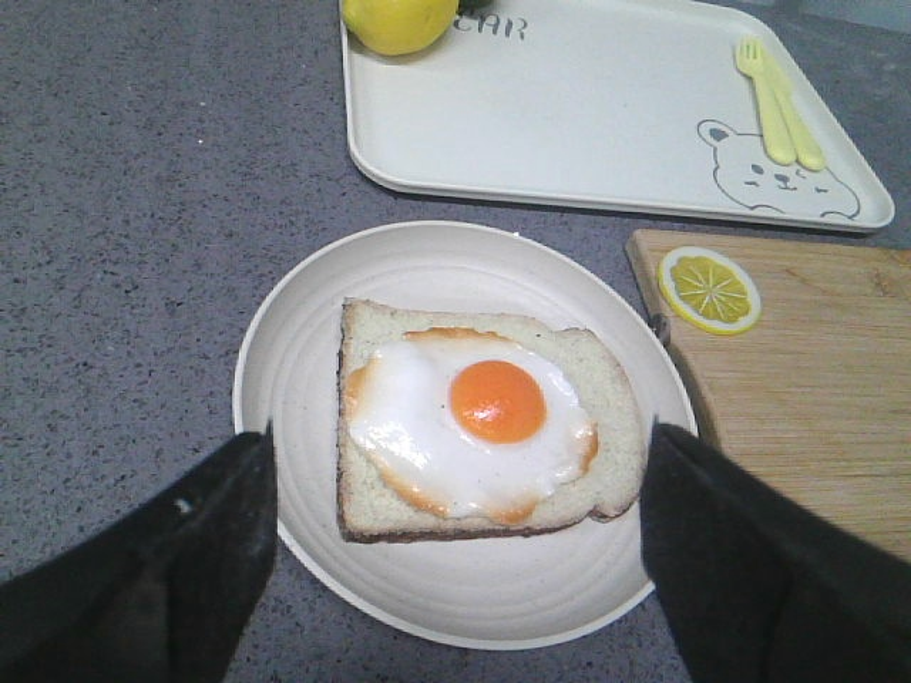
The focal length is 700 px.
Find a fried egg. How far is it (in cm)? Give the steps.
Pixel: (473, 426)
Endpoints: (404, 337), (534, 506)
Size in the image = √((534 − 404)² + (506 − 337)²) = 213 px
True size ≈ 8.9 cm
Distance from the camera = focal length × true size ÷ size in the image = 700 × 8.9 ÷ 213 = 29.2 cm
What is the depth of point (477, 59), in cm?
49.8
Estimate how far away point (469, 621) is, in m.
0.255
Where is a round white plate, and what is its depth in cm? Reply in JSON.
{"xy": [488, 594], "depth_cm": 26.8}
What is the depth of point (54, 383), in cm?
28.1
